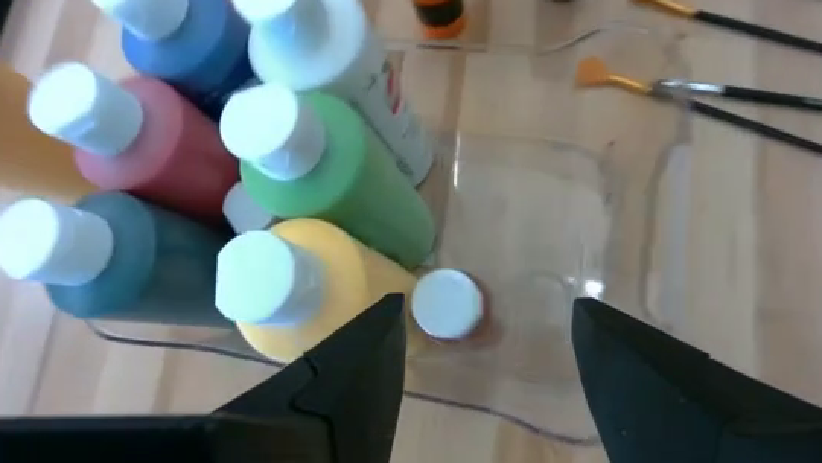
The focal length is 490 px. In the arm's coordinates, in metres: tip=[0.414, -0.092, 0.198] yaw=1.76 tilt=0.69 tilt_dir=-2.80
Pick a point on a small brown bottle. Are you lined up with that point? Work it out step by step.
Small brown bottle: at (445, 305)
Spot straight below the gripper: (505, 367)
Offset right in the image ≈ -0.021 m
Offset up in the image ≈ 0.017 m
Image right, in the arm's axes = (cos(yaw), sin(yaw)) = (cos(1.76), sin(1.76)) = (-0.188, 0.982)
Image up, in the arm's axes = (-sin(yaw), cos(yaw)) = (-0.982, -0.188)
Move = offset right · image right + offset up · image up = -0.021 · (-0.188, 0.982) + 0.017 · (-0.982, -0.188) = (-0.013, -0.024) m
Target = tip + move = (0.414, -0.092) + (-0.013, -0.024) = (0.401, -0.116) m
Distance to move = √((-0.013)² + (-0.024)²) = 0.027 m
Lined up (within 0.02 m)? 0.027 ≥ 0.02, so no
